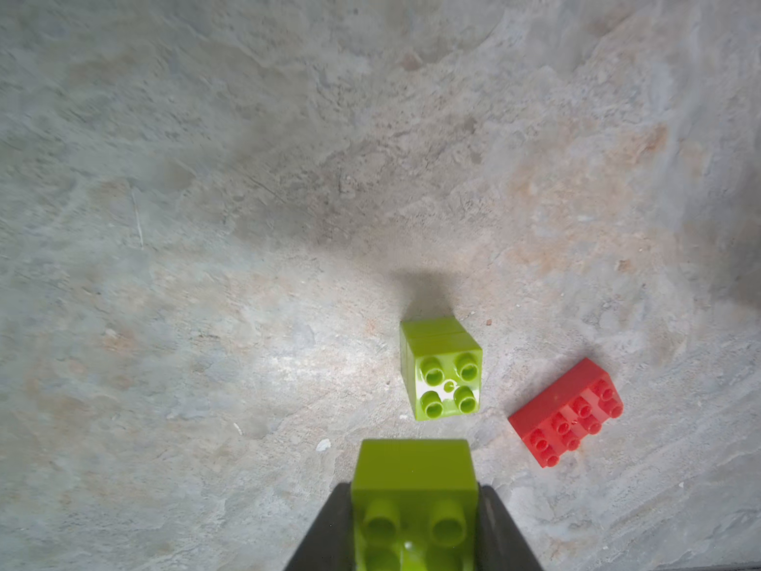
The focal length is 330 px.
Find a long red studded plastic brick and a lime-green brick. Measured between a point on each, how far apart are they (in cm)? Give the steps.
Long red studded plastic brick: at (567, 412), depth ~ 19.8 cm
Lime-green brick: at (413, 490), depth ~ 7.9 cm
Gap in the image plane ~ 9.2 cm
Depth gap = 19.8 - 7.9 = 11.9 cm
Straight-line distance = sqrt(gap in the image plane**2 + depth gap**2) = sqrt(9.2**2 + 11.9**2) = 15.0 cm
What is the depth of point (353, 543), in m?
0.072
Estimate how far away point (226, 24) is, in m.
0.120
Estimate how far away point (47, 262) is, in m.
0.132
